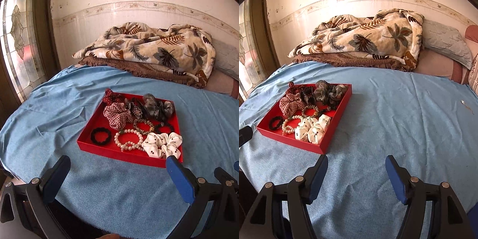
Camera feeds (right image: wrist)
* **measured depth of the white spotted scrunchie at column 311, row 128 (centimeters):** 22
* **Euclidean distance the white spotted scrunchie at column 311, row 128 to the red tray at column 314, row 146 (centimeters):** 4
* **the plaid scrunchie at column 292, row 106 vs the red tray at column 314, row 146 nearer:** red tray
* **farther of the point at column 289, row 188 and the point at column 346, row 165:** point at column 346, row 165
